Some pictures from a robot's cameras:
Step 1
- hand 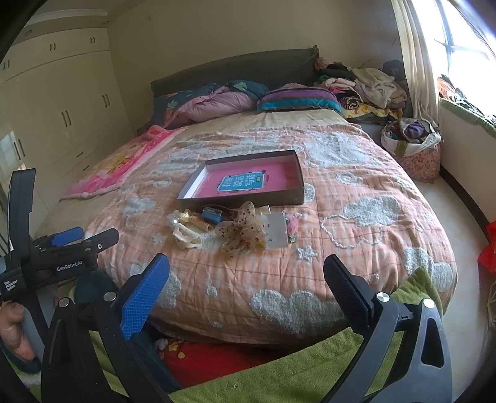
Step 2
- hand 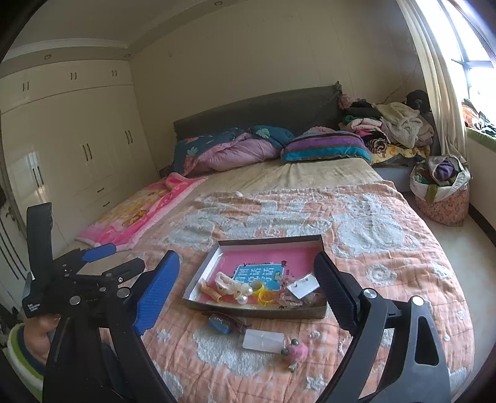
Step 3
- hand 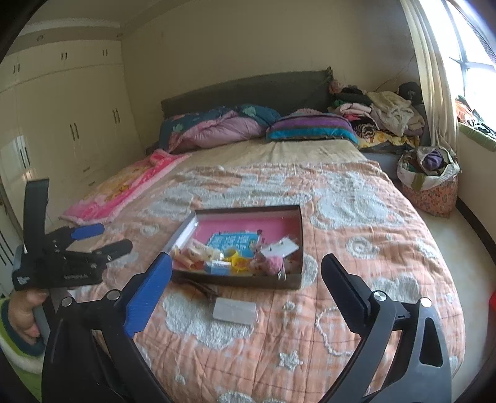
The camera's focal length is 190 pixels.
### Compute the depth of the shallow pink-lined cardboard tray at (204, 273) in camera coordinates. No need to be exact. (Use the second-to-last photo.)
469 millimeters

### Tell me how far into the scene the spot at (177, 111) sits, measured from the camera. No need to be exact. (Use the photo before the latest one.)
2412 millimeters

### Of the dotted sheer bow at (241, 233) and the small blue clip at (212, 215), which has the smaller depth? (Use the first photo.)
the dotted sheer bow

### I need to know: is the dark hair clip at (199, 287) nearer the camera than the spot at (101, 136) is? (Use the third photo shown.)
yes

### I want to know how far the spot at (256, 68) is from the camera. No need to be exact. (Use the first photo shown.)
1803 millimeters

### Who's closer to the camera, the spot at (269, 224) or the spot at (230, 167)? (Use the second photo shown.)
the spot at (269, 224)

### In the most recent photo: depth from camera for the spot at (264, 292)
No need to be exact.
311 millimeters

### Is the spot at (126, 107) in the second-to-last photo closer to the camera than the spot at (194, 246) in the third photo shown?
no

